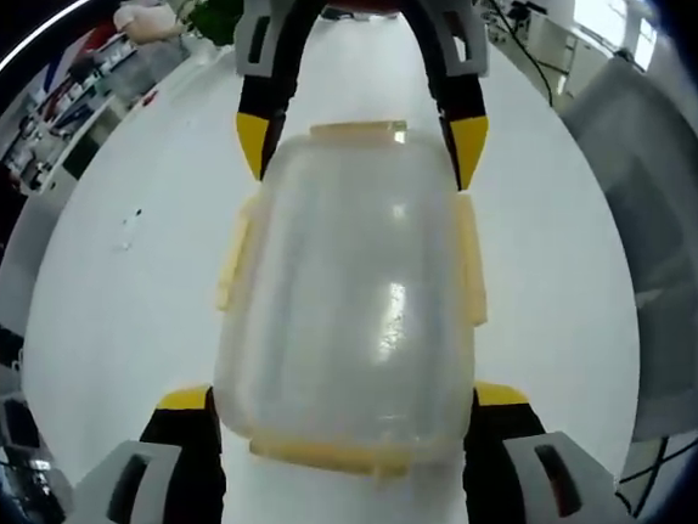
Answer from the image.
Question: Camera-to-point (x=196, y=122) range? Tell me briefly.
Answer: Looks like 34.0 centimeters.

Question: Judging by depth only, is the white table near (x=128, y=292) nearer to the viewer than point (x=510, y=88)? (yes/no)
Answer: Yes.

Question: distance camera point (x=238, y=473)
Tell me briefly.
Answer: It's about 12.8 centimeters away.

Question: How far from the camera would you say point (x=138, y=213) is? Tell me briefly.
Answer: Around 26.2 centimeters.

